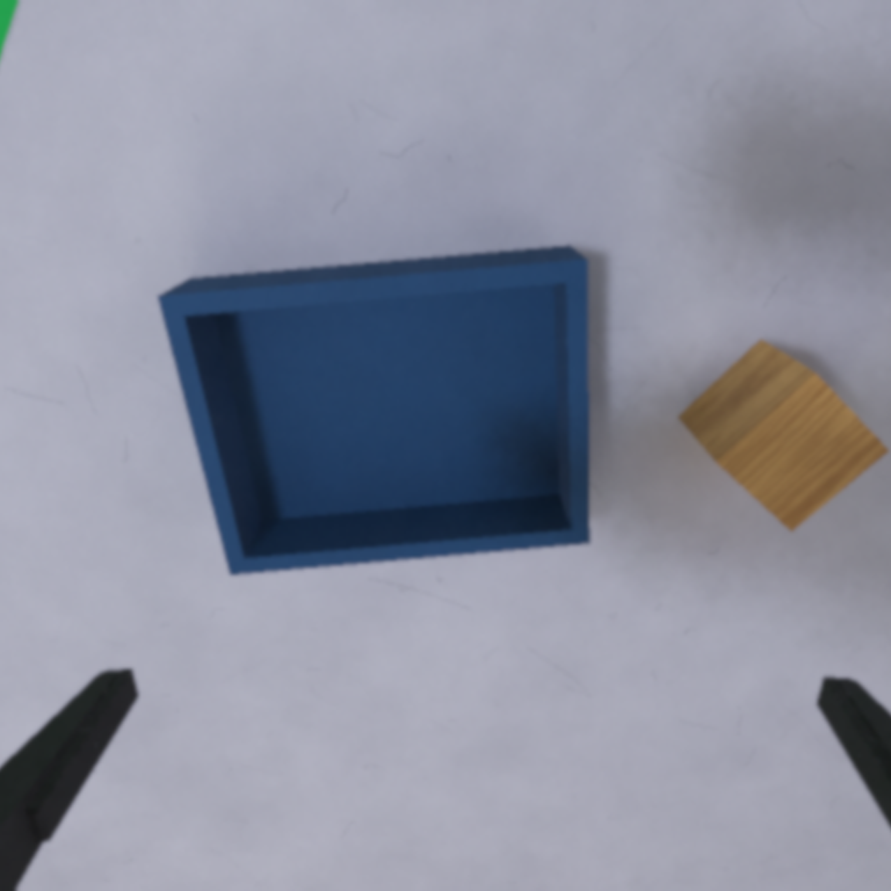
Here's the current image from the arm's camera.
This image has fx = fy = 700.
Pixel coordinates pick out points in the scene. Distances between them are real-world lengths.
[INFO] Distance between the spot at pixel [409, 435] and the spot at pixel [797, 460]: 13.9 centimetres
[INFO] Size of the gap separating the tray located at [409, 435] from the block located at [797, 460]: 4.1 centimetres
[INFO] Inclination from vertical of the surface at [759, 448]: 90°
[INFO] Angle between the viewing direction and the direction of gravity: 24°
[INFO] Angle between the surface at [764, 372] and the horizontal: 90°
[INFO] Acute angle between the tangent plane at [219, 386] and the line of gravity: 1°
